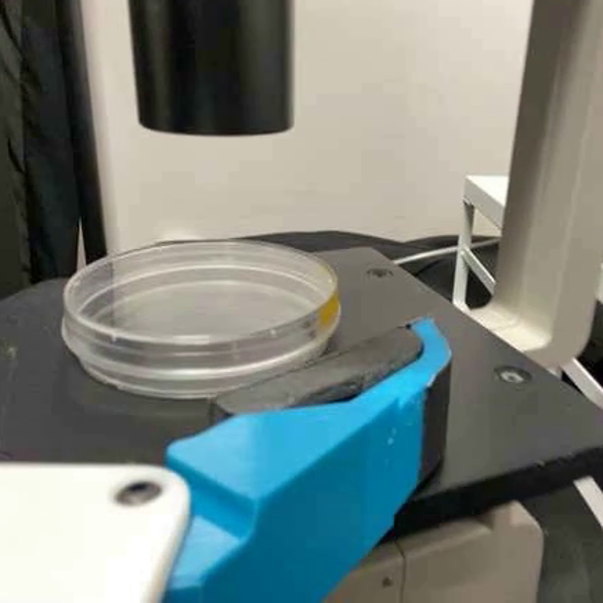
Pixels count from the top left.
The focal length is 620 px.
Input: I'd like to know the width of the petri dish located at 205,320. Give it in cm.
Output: 9.0 centimetres
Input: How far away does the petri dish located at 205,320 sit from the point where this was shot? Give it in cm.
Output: 20.4 centimetres
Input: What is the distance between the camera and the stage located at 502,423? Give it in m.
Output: 0.183 metres
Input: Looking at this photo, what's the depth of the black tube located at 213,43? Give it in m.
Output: 0.155 metres
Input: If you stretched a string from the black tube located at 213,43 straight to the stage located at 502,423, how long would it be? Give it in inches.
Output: 5.2 inches
